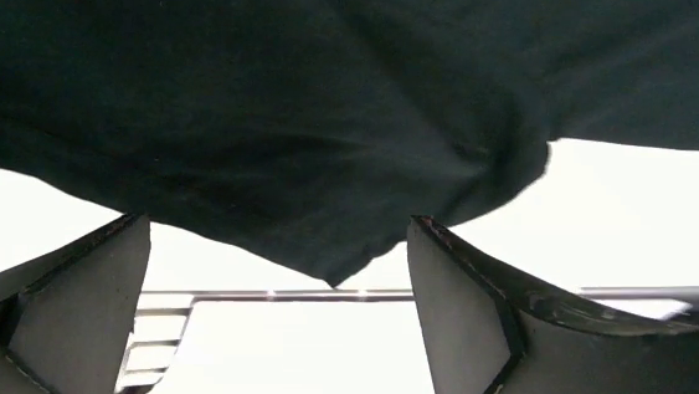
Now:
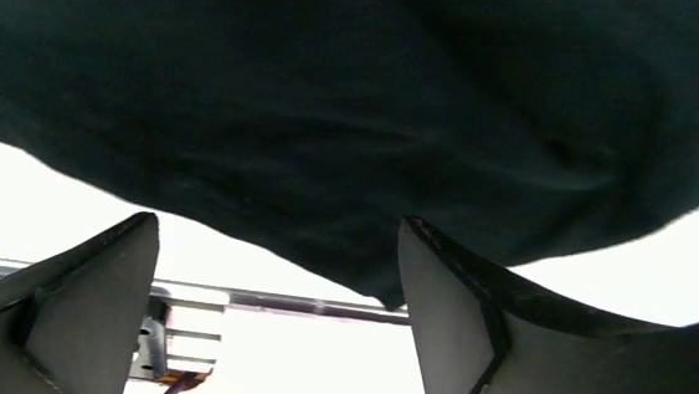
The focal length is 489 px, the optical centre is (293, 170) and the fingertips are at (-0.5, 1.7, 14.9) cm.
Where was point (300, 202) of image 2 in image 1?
[275, 204]
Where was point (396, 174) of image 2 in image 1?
[351, 176]
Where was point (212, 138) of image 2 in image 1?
[216, 156]
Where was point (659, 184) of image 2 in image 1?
[514, 169]
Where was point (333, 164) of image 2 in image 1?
[305, 172]
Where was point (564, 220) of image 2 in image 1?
[458, 199]
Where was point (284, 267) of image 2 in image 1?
[250, 263]
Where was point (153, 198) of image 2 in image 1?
[154, 211]
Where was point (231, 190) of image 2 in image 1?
[221, 199]
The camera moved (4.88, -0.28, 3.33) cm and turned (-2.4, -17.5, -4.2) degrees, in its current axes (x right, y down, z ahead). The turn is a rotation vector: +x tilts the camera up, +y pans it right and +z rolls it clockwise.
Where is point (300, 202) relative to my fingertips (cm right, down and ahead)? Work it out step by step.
In image 1: (275, 204)
Lens distortion: small
Corrected for the turn = (275, 204) rotated by (2.4, 17.5, 4.2) degrees = (426, 188)
Shift in x = 426 - 300 = 126 px
Pixels from centre = 426 - 293 = 133 px
Depth = (focal length * move right - pixels from centre * move ahead) / shift = (489 * 4.88 - 133 * 3.33) / 126 = (2386.32 - 442.89) / 126 = 1943.43 / 126 = 15.4 cm
Right of the camera = (x - centre x) * depth / focal length = (300 - 293) * 15.4 / 489 = 0.2 cm
Down from the camera = (y - centre y) * depth / focal length = (202 - 170) * 15.4 / 489 = 1.0 cm
Offset = (right, down, depth) - fingertips = (0.2, 1.0, 15.4) - (-0.5, 1.7, 14.9) = (0.7, -0.7, 0.5) cm
Between the fingers? maybe
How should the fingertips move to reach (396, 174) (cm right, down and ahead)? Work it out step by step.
In image 1: (351, 176)
Lens distortion: small
Corrected for the turn = (351, 176) rotated by (2.4, 17.5, 4.2) degrees = (513, 165)
Shift in x = 513 - 396 = 117 px
Pixels from centre = 513 - 293 = 220 px
Depth = (focal length * move right - pixels from centre * move ahead) / shift = (489 * 4.88 - 220 * 3.33) / 117 = (2386.32 - 732.6) / 117 = 1653.72 / 117 = 14.1 cm
Right of the camera = (x - centre x) * depth / focal length = (396 - 293) * 14.1 / 489 = 3.0 cm
Down from the camera = (y - centre y) * depth / focal length = (174 - 170) * 14.1 / 489 = 0.1 cm
Offset = (right, down, depth) - fingertips = (3.0, 0.1, 14.1) - (-0.5, 1.7, 14.9) = (3.5, -1.6, -0.8) cm
Between the fingers? maybe
